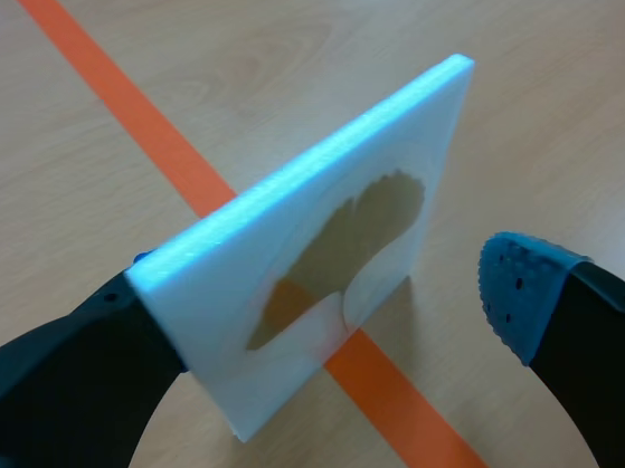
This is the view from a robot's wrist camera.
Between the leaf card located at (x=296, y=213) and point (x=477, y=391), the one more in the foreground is the leaf card located at (x=296, y=213).
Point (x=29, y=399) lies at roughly 66 mm from the camera.
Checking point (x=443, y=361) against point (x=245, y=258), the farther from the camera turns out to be point (x=443, y=361).
